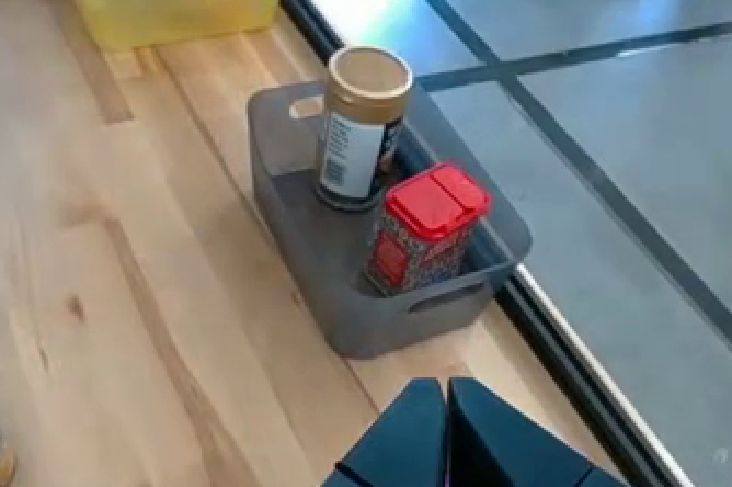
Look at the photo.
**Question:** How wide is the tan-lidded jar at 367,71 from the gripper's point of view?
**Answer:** 52 mm.

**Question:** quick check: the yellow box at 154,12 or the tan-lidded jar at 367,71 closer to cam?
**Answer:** The tan-lidded jar.

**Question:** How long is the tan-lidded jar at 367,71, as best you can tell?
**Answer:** 117 mm.

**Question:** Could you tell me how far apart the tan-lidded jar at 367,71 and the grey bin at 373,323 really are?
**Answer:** 175 mm.

